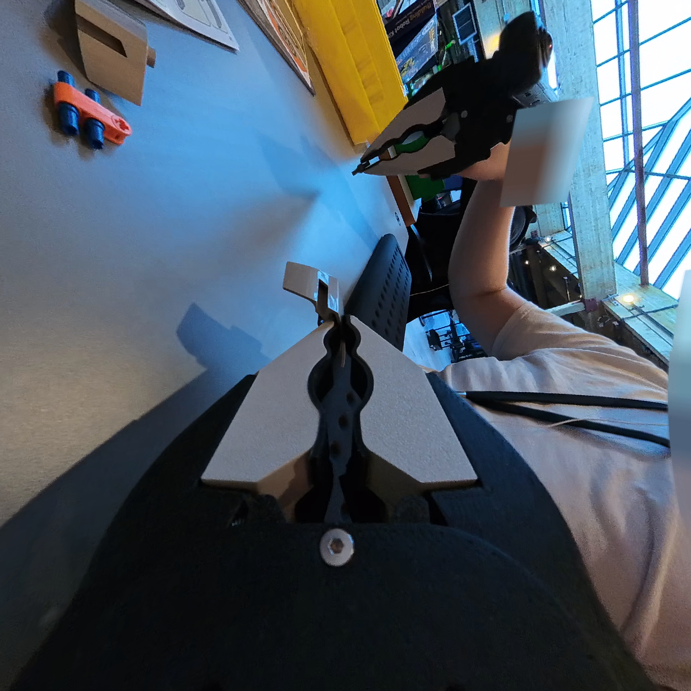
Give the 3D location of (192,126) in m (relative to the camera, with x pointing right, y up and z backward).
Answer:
(-0.091, 0.129, -0.171)

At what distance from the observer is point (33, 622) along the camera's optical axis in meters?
0.072

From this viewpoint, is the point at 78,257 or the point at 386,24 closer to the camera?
the point at 78,257

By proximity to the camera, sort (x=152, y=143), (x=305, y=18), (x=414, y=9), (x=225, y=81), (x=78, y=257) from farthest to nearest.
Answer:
(x=414, y=9) > (x=305, y=18) > (x=225, y=81) > (x=152, y=143) > (x=78, y=257)

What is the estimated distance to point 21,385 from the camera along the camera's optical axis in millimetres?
82

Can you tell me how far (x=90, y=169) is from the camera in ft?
0.374

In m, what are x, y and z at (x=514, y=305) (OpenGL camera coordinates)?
(0.272, 0.064, -0.468)

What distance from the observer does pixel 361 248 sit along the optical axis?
1.280 feet

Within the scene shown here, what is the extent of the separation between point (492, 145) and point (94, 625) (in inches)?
15.65

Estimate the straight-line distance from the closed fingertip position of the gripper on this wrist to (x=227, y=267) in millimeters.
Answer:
74

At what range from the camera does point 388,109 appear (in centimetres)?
47.4

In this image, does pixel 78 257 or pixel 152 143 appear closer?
pixel 78 257

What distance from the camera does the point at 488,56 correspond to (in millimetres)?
4998

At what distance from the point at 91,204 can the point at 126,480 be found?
103 mm

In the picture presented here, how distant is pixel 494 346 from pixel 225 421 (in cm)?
48.6

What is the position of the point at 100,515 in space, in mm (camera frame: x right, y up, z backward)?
(-74, -52, -88)

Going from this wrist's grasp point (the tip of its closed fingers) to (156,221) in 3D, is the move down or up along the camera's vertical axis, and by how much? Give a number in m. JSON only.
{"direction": "up", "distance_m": 0.043}

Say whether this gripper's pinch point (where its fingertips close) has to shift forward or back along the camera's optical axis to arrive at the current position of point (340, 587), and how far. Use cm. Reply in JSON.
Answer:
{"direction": "back", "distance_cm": 10.7}

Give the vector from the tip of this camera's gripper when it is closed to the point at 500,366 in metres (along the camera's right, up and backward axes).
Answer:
(0.201, -0.042, -0.222)

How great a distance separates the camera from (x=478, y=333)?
50.6 centimetres

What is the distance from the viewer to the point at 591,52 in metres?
4.532

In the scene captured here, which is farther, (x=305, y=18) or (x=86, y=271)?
(x=305, y=18)

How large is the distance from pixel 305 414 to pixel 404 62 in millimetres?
1407

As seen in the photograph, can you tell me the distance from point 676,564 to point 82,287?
0.382m

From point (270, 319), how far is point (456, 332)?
4.439 metres

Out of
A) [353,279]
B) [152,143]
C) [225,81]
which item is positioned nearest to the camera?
[152,143]

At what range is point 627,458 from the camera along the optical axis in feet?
0.842
